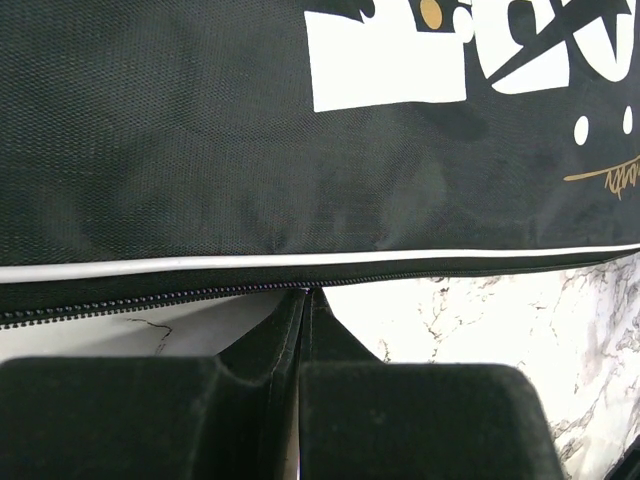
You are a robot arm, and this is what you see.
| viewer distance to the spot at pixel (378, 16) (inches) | 5.4 |
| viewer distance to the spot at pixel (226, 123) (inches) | 4.4 |
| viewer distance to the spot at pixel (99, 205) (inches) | 3.9 |
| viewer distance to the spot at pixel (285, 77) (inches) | 4.7 |
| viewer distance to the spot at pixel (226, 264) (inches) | 4.6 |
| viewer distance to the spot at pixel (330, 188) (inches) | 5.3 |
